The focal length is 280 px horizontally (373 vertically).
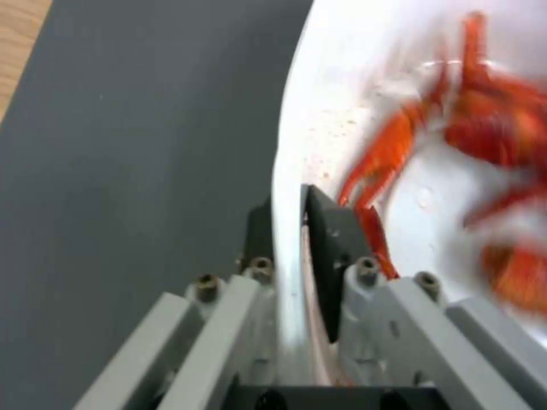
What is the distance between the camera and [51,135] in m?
0.163

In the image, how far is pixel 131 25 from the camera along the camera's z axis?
0.615ft

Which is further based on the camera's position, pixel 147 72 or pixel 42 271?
pixel 147 72

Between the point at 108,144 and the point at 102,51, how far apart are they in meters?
0.051

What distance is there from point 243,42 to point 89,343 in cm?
16.6

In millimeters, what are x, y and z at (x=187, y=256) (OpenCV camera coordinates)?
(-48, 21, 157)

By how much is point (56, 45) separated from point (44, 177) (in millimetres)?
69

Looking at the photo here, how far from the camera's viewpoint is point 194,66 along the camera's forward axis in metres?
0.186

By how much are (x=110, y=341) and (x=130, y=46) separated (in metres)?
0.139

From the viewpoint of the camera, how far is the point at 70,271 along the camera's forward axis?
14.8 cm

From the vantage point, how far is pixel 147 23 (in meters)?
0.190

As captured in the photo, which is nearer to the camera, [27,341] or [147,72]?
[27,341]

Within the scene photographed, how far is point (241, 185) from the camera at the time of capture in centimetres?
17.1

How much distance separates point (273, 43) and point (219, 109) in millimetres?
56

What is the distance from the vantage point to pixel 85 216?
0.155m

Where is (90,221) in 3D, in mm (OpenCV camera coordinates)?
(-101, 6, 155)

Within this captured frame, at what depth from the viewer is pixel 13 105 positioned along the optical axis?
0.164 m

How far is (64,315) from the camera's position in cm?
14.3

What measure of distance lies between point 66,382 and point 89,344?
16mm

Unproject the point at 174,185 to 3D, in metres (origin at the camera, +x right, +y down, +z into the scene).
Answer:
(-0.058, -0.010, 0.166)
